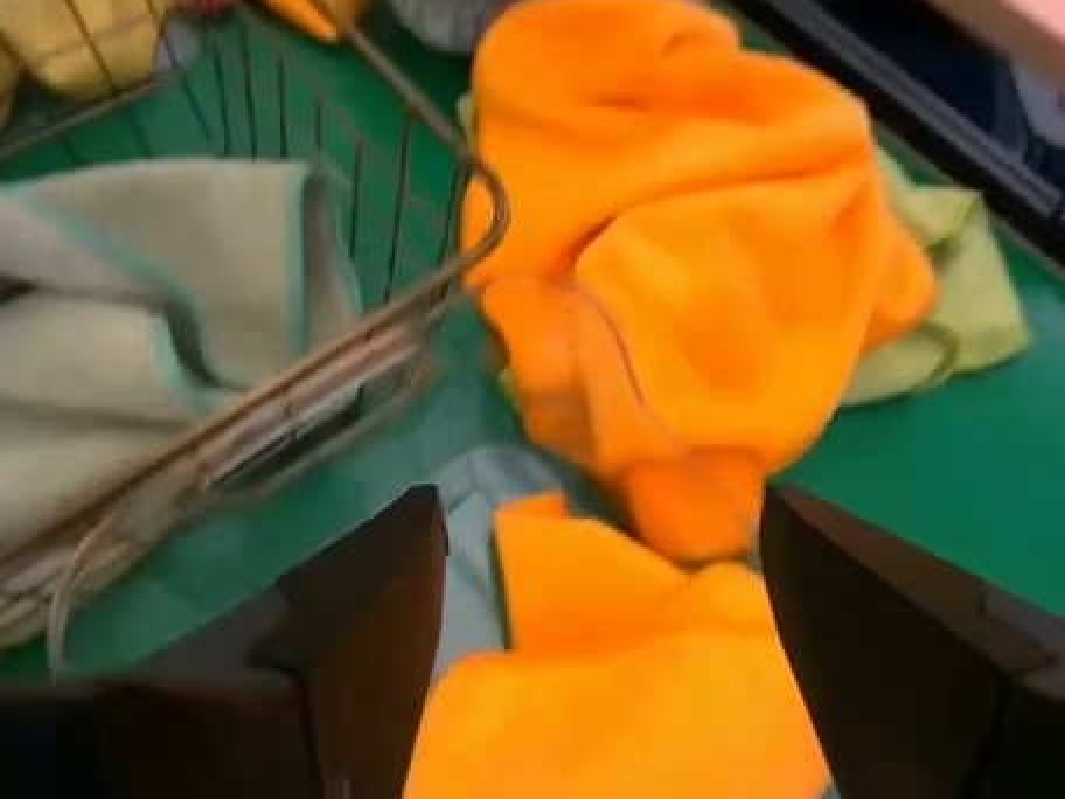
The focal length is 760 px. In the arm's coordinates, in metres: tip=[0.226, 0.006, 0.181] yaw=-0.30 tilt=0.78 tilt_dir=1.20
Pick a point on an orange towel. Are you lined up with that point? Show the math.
Orange towel: at (617, 702)
Where the gripper would land if lowered vertically: (539, 639)
Gap right in the picture ≈ 0.019 m
Gap up in the picture ≈ -0.019 m
Picture right, in the arm's axes = (cos(yaw), sin(yaw)) = (cos(-0.30), sin(-0.30)) = (0.955, -0.296)
Picture up, in the arm's axes = (-sin(yaw), cos(yaw)) = (0.296, 0.955)
Move = gap right · picture right + gap up · picture up = 0.019 · (0.955, -0.296) + (-0.019) · (0.296, 0.955) = (0.013, -0.024) m
Target = tip + move = (0.226, 0.006) + (0.013, -0.024) = (0.239, -0.018) m
Length of the move = √(0.013² + (-0.024)²) = 0.027 m
Lined up (within 0.02 m)? 0.027 ≥ 0.02, so no
